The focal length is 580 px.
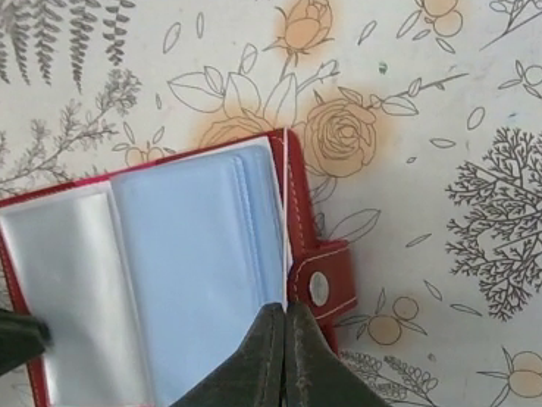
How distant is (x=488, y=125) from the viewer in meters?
0.174

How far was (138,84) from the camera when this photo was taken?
233 mm

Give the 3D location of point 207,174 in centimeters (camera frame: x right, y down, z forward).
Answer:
(-2.2, -1.0, 20.8)

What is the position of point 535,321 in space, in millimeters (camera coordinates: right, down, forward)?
(81, 36, 171)

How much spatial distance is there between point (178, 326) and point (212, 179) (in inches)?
2.30

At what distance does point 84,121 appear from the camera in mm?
247

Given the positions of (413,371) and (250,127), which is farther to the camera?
(250,127)

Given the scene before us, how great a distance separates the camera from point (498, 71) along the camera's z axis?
0.171 m

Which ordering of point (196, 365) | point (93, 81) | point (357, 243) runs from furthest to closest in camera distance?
point (93, 81)
point (196, 365)
point (357, 243)

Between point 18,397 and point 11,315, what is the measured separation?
0.179ft

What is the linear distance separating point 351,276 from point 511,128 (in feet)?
0.226

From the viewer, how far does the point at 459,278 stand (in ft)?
0.592

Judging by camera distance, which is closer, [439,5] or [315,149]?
[439,5]

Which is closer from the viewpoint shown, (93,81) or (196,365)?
(196,365)

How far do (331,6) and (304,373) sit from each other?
13.7 cm

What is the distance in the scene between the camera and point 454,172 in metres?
0.179

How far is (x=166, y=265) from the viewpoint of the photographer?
8.65 inches

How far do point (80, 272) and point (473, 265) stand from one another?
6.39 inches

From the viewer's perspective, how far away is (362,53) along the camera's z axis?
0.624ft

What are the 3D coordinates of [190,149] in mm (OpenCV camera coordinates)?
(-31, -20, 224)

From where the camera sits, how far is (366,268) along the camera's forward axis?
0.195 m

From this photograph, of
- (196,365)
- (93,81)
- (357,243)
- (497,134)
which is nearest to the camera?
(497,134)

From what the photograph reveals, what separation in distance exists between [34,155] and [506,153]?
19.8cm
